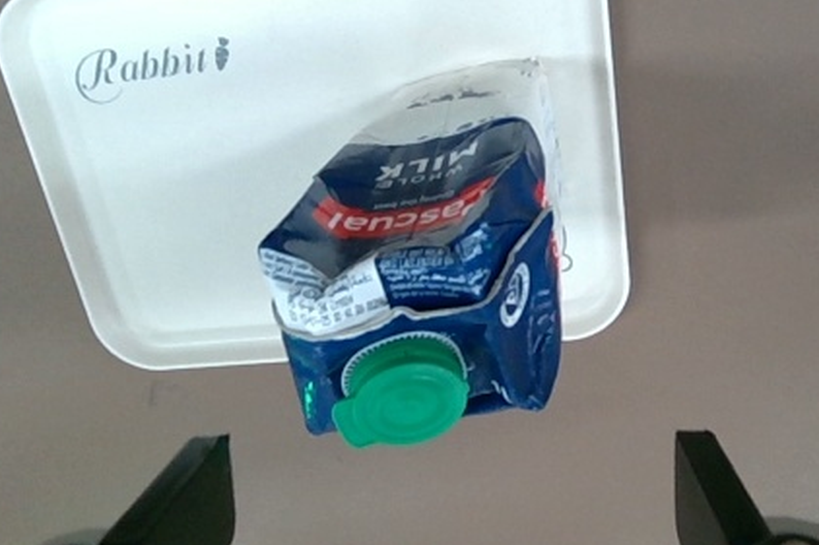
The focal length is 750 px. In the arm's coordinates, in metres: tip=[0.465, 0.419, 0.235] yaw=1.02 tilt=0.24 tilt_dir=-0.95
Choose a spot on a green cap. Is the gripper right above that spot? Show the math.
Green cap: pixel (406, 386)
Spot straight below the gripper: (471, 367)
Gap right in the image ≈ -0.016 m
Gap up in the image ≈ -0.001 m
Image right, in the arm's axes = (cos(yaw), sin(yaw)) = (cos(1.02), sin(1.02)) = (0.523, 0.852)
Image up, in the arm's axes = (-sin(yaw), cos(yaw)) = (-0.852, 0.523)
Move = gap right × image right + gap up × image up = -0.016 × (0.523, 0.852) + (-0.001) × (-0.852, 0.523) = (-0.008, -0.014) m
Goal = tip + move = (0.465, 0.419) + (-0.008, -0.014) = (0.457, 0.405) m
Length of the move = √((-0.008)² + (-0.014)²) = 0.016 m
Lined up (within 0.02 m)? 0.016 < 0.02, so yes
